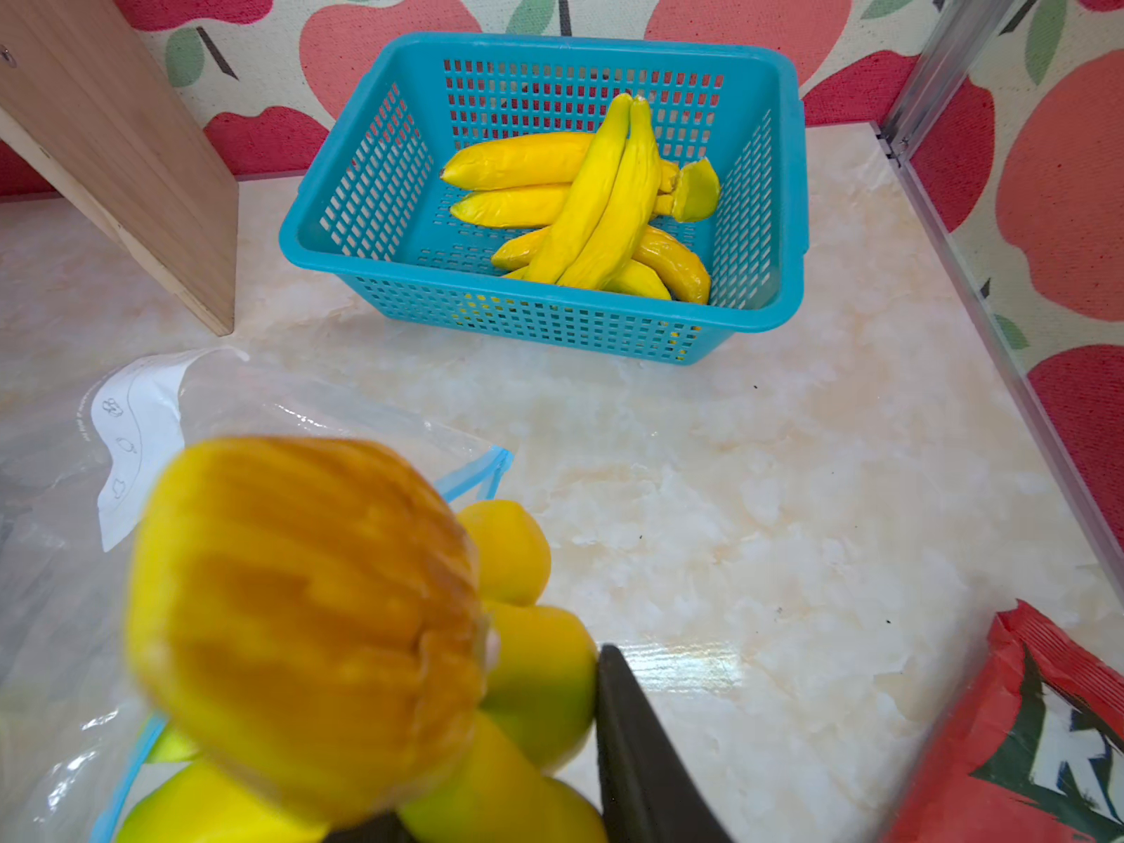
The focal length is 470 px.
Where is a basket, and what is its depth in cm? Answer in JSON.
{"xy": [449, 92], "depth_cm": 46.1}
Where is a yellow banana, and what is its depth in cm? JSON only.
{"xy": [590, 191], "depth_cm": 38.4}
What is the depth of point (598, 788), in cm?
6.3
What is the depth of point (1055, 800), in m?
0.232
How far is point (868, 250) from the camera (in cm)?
43.3
